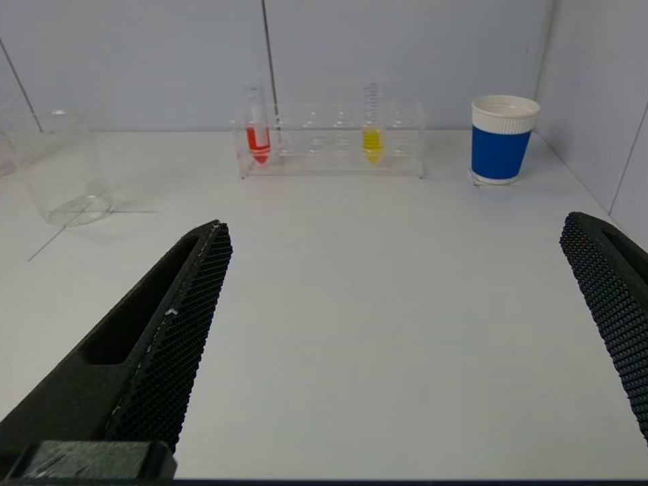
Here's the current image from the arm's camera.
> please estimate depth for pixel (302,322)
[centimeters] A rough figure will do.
35 cm
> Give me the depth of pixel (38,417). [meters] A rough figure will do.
0.07 m
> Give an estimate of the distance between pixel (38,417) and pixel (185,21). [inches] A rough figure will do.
27 in
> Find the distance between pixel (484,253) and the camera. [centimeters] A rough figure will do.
41 cm
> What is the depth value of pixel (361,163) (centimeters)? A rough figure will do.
57 cm
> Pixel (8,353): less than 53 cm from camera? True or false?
true
